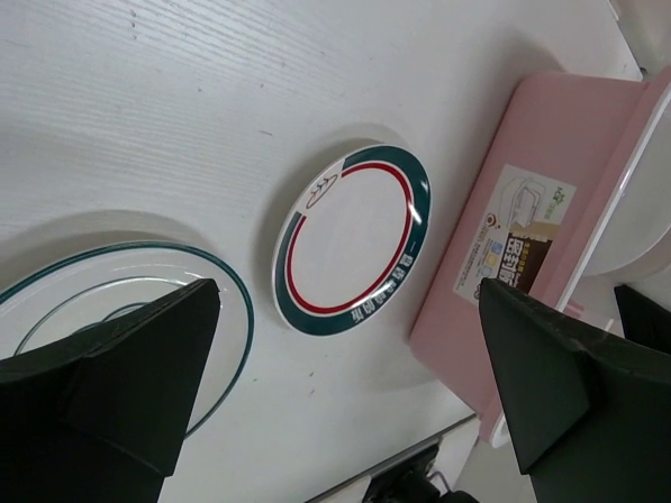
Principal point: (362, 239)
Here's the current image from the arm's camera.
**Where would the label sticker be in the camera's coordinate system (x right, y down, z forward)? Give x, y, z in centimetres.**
(16.1, -2.3, 44.0)

